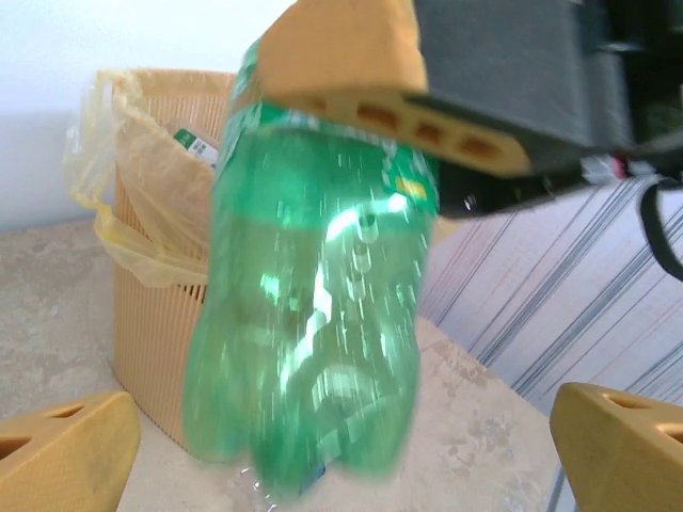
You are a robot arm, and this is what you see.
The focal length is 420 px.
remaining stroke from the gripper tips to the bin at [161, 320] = 203 mm.
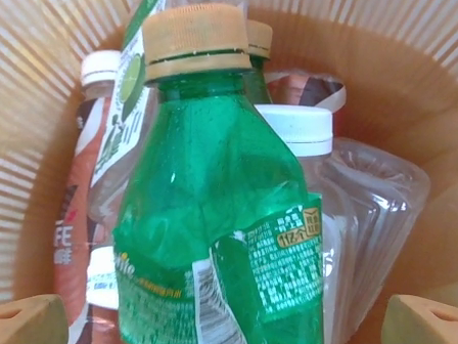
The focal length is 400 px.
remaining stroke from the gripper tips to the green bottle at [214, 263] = 11 mm.
